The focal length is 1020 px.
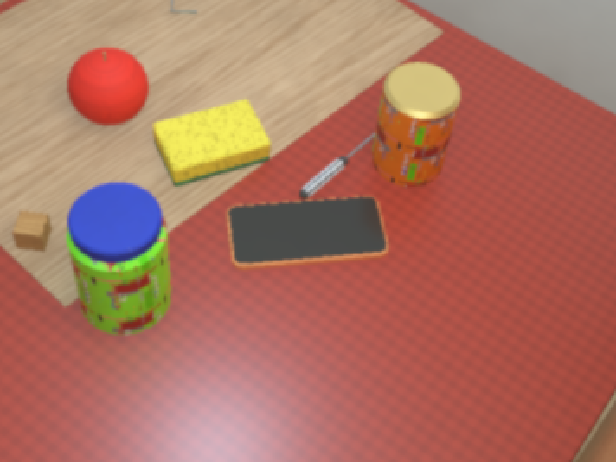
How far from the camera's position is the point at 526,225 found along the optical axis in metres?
1.005

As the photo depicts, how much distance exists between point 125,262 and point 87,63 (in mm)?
269

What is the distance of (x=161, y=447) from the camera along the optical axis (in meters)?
0.845

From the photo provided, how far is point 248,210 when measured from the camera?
98.4cm

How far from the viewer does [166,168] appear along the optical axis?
101.1 cm

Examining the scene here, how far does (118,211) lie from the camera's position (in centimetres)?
82.8

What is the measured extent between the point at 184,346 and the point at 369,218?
219mm

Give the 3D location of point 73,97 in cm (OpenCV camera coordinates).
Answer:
(-22.8, -13.0, 100.6)

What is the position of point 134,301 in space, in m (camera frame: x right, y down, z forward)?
(-0.144, 0.059, 0.859)

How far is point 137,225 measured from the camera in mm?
821

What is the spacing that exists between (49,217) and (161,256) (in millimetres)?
160

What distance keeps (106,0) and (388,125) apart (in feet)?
1.280

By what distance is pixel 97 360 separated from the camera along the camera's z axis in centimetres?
88.8

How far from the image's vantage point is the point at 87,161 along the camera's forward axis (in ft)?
3.332

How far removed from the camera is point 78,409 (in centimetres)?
86.1

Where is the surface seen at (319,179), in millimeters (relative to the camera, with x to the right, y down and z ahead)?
(11, -52, 1009)
